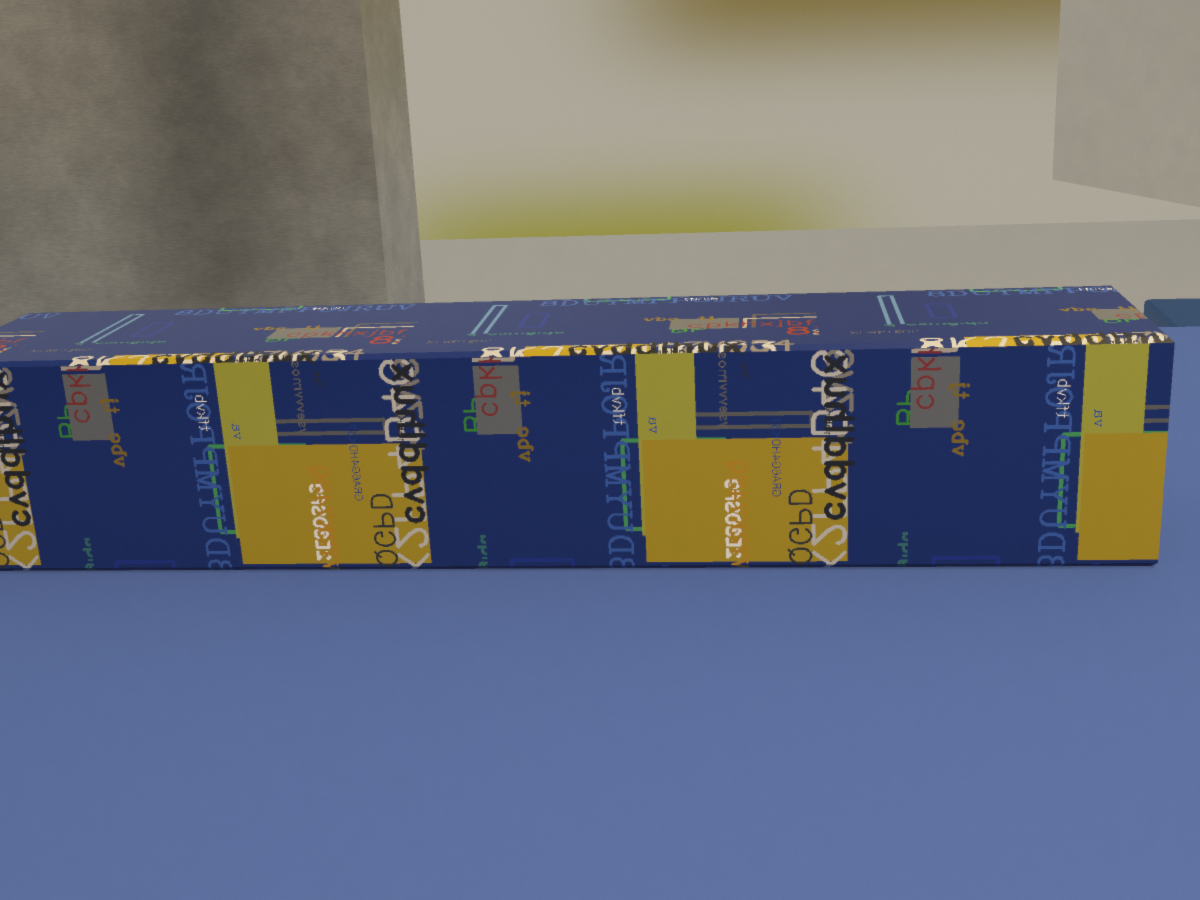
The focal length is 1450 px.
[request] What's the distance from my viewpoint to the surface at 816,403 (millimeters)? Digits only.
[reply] 224
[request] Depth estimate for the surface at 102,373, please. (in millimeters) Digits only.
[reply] 235
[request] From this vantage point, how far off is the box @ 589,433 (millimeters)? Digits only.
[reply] 230
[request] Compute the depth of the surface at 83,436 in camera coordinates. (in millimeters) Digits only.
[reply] 239
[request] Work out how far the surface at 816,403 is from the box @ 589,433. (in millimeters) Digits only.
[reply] 36
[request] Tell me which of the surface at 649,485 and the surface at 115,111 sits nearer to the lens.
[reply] surface at 649,485
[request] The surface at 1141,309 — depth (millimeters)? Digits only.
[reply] 3146
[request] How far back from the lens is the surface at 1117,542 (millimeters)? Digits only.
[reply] 226
